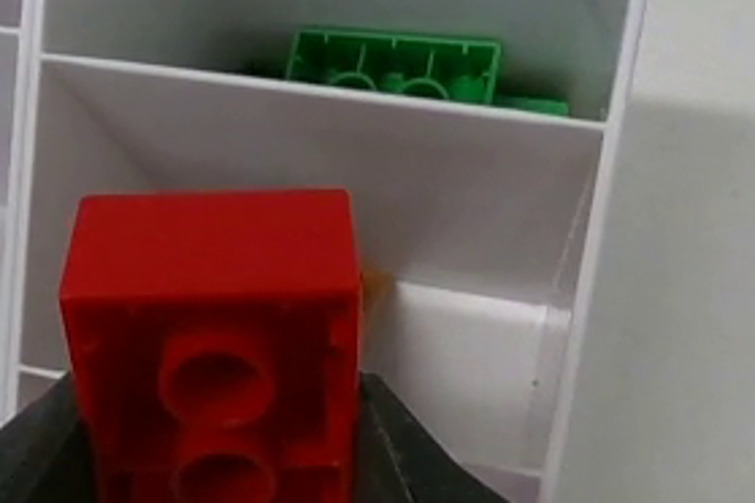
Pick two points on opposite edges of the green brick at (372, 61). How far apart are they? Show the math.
Actual span ≈ 4.8 cm
Endpoints: (288, 55), (499, 72)
Apparent span = √((499 - 288)² + (72 - 55)²) = 212 px
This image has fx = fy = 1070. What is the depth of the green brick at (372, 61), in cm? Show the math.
Distance = focal length · actual span / apparent span = 1070 · 4.8 / 212 = 24.2 cm
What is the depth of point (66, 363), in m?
0.202
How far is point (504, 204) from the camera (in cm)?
19.8
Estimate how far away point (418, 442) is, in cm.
11.6
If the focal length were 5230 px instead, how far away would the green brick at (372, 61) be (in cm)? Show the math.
Distance = focal length · actual span / apparent span = 5230 · 4.8 / 212 = 118.4 cm
